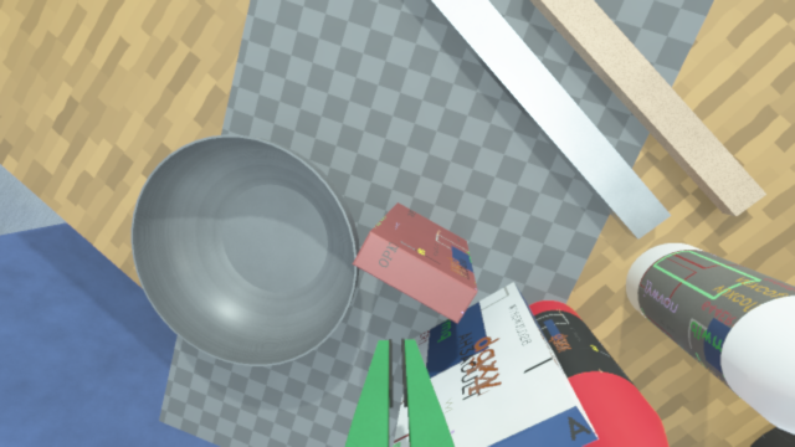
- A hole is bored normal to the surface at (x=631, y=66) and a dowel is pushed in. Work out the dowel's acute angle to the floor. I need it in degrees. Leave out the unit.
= 90
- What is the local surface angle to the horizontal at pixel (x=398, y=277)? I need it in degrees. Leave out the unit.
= 0
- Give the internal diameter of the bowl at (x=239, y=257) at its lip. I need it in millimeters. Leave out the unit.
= 134
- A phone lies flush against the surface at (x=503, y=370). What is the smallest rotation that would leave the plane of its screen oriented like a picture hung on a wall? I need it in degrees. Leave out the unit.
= 0
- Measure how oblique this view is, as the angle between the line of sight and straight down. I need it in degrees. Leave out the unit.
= 14
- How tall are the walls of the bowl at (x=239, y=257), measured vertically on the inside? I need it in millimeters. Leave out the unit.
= 42
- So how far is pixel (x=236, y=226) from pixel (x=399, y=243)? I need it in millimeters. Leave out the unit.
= 146
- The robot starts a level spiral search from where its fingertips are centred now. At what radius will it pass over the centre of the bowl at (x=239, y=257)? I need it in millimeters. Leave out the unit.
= 101
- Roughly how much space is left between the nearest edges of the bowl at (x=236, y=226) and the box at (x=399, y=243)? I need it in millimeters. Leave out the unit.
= 9
